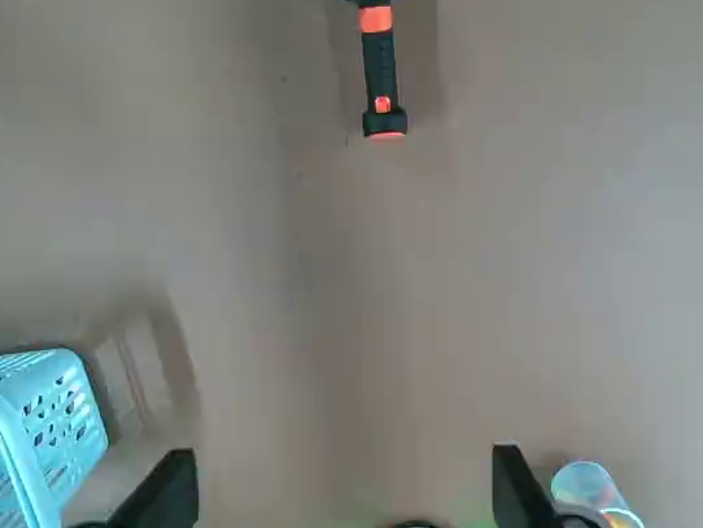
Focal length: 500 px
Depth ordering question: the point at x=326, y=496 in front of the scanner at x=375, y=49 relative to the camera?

Nope

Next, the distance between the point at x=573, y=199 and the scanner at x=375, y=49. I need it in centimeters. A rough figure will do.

Roughly 29 cm

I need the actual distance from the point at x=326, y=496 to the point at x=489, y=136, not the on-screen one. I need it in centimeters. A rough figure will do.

Roughly 55 cm

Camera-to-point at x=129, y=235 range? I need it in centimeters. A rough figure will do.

Roughly 65 cm

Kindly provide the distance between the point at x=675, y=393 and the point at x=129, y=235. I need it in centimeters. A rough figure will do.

Roughly 74 cm

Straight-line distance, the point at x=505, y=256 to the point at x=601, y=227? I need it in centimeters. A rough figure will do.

Roughly 12 cm

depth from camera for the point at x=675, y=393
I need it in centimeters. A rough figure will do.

Roughly 64 cm

